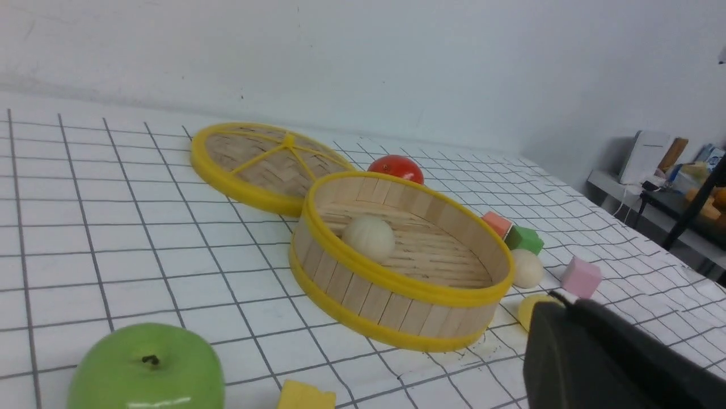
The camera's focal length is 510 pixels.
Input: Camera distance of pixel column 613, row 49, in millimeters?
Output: 1113
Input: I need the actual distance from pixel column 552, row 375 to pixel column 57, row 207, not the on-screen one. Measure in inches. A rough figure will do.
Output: 18
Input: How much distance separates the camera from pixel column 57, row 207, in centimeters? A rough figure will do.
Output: 45
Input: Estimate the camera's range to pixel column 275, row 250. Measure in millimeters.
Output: 507
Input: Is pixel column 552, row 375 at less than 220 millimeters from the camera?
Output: Yes.
